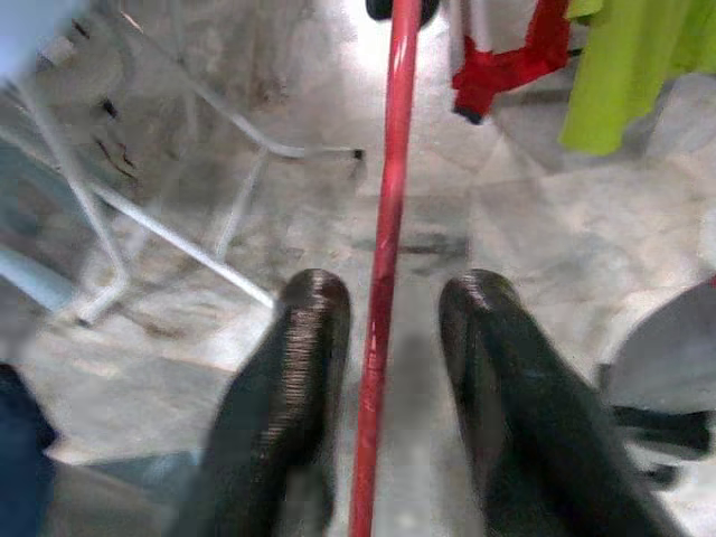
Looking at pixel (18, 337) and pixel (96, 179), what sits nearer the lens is pixel (96, 179).
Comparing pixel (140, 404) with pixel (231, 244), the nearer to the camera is pixel (140, 404).
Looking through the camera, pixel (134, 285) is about 106 cm away.
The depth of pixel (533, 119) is 108 cm.
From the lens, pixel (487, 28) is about 67 cm away.
